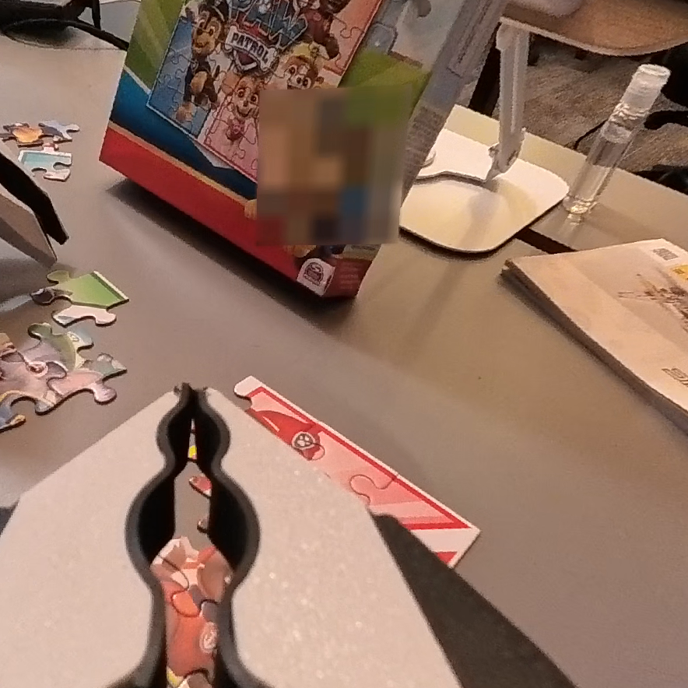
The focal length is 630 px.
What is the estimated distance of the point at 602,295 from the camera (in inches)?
16.14

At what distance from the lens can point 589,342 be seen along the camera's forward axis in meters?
0.373

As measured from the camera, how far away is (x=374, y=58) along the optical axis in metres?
0.310

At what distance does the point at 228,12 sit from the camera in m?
0.342

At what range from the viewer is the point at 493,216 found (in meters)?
0.467

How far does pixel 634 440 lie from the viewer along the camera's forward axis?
32.2 centimetres

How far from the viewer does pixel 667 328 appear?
39.5 centimetres

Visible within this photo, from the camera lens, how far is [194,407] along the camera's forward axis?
0.406 feet

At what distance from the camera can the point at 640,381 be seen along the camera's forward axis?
350 mm
